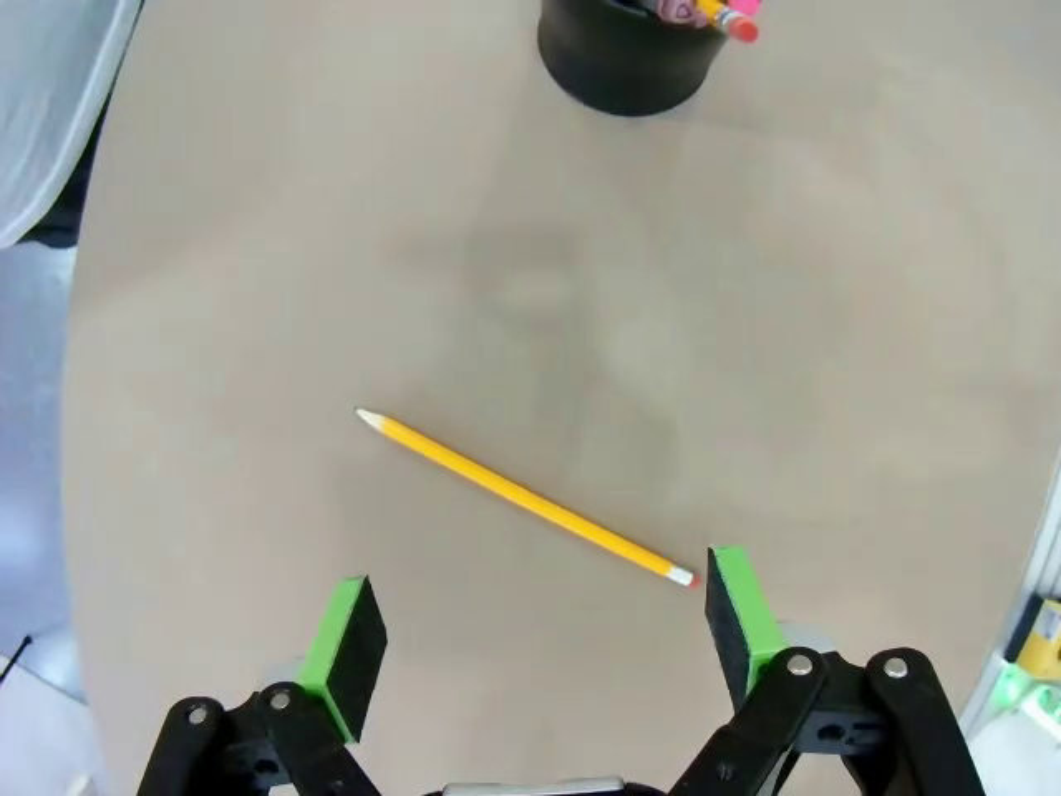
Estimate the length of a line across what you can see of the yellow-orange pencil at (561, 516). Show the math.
True size ~ 18.7 cm
Opposite edges: (356, 411), (695, 585)
Size in the image = sqrt((695 - 356)**2 + (585 - 411)**2) = 381 px
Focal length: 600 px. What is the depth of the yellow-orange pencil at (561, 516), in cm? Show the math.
Distance = focal length * true size / size in the image = 600 * 18.7 / 381 = 29.4 cm
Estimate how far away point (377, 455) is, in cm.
28.0
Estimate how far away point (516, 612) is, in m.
0.292
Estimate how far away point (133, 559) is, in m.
0.294
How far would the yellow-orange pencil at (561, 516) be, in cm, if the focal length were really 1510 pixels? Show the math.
Distance = focal length * true size / size in the image = 1510 * 18.7 / 381 = 74.1 cm
